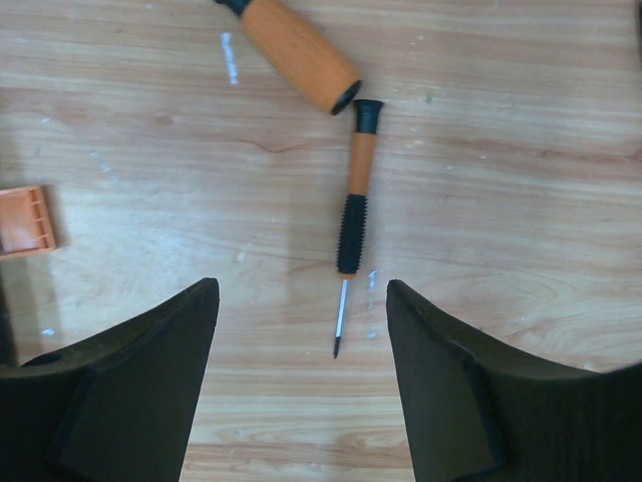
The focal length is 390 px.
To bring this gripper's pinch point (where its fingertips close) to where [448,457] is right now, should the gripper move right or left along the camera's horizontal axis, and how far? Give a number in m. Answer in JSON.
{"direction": "right", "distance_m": 0.034}

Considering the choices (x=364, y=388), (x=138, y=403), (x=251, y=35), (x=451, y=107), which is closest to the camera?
(x=138, y=403)

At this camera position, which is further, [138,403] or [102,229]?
[102,229]

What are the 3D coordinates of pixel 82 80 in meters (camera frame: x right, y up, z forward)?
(-0.124, 0.083, 0.204)

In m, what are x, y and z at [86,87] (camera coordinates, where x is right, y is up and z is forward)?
(-0.123, 0.080, 0.205)

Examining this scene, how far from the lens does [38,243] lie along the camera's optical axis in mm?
211

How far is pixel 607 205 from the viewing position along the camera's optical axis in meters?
0.220

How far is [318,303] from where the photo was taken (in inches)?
8.89

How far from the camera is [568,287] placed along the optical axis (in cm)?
22.7

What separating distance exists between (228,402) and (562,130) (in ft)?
0.811

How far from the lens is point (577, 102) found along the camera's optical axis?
0.210 m

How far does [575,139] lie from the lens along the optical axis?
0.213m

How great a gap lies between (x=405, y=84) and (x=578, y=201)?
0.387ft

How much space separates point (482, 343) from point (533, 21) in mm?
196

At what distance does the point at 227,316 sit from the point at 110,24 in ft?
0.549

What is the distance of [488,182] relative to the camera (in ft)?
0.710

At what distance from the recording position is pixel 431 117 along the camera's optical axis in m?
0.210

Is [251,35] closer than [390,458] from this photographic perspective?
Yes

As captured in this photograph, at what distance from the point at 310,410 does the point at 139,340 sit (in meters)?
0.173

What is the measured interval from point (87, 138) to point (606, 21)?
0.283 metres

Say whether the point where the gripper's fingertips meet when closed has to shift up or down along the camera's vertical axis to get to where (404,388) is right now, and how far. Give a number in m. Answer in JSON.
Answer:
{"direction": "down", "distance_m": 0.026}

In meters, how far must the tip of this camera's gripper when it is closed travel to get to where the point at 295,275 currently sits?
0.074

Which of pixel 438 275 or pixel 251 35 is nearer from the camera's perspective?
pixel 251 35

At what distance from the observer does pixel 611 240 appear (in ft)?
0.731

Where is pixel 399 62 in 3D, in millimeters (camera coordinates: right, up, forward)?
(43, 93, 205)

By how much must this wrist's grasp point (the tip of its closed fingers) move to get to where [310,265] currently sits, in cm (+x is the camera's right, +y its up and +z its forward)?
(0.2, 0.4, 7.3)

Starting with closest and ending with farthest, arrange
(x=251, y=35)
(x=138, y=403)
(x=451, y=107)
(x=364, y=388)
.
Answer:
(x=138, y=403) → (x=251, y=35) → (x=451, y=107) → (x=364, y=388)
